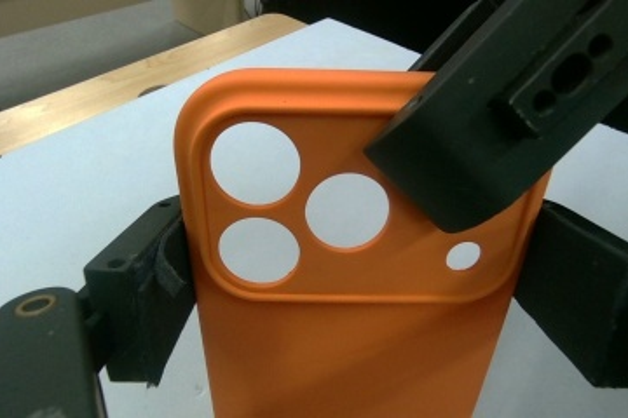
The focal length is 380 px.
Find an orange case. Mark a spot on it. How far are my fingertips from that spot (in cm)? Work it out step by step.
Where the fingertips would meet: pixel (346, 215), depth ≈ 11.2 cm
Orange case: pixel (360, 338), depth ≈ 9.2 cm
Forward = object depth − fingertip depth = 9.2 − 11.2 = -2.0 cm
Right of the fingertips ≈ 0.2 cm
Down from the fingertips ≈ 3.0 cm
Distance = √(forward² + right² + down²) = √((-2.0)² + 0.2² + 3.0²) = 3.6 cm
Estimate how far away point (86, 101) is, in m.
0.384
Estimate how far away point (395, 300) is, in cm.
8.7
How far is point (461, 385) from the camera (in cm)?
9.9
